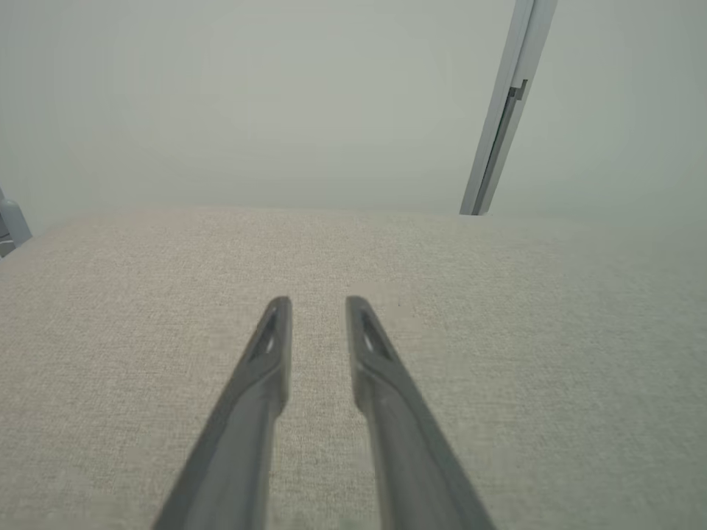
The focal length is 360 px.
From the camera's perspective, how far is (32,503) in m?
0.15

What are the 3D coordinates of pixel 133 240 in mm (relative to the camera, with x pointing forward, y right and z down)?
(364, -232, -27)

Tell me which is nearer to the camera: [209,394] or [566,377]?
[209,394]

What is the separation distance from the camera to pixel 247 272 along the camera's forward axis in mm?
318

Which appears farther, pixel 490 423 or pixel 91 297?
pixel 91 297

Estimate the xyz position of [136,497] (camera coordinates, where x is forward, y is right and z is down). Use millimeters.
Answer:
(160, -106, 114)

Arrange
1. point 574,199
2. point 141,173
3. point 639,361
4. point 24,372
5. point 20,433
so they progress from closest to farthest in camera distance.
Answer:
point 20,433
point 24,372
point 639,361
point 141,173
point 574,199

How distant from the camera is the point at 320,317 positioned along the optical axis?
272 mm

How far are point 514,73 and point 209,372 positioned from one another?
0.73 meters

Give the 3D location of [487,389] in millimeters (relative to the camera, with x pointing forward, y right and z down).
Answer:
(232, 86, 80)

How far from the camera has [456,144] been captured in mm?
724

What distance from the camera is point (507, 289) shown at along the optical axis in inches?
12.76

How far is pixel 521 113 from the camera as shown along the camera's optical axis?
2.331ft

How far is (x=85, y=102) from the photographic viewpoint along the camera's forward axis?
62.1 centimetres

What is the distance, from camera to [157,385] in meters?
0.21

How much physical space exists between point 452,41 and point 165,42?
487 mm

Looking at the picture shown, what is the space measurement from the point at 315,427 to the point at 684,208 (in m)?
1.02

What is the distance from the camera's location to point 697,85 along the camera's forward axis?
0.70m

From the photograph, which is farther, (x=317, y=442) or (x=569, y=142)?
(x=569, y=142)

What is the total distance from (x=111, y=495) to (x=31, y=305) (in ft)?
0.65

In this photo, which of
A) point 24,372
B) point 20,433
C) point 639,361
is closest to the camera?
point 20,433

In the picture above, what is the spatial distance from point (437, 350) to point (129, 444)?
199 mm

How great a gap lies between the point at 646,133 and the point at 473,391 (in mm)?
796
